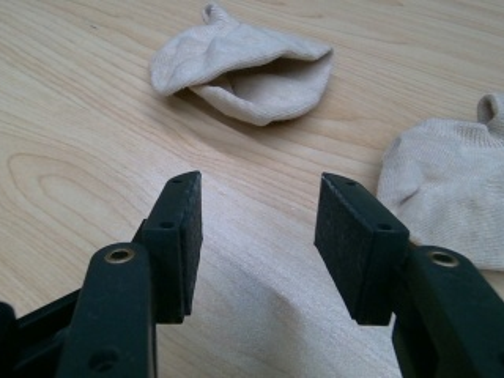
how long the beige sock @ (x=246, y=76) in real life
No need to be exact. 4 in
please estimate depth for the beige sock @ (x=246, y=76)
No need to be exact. 7 in
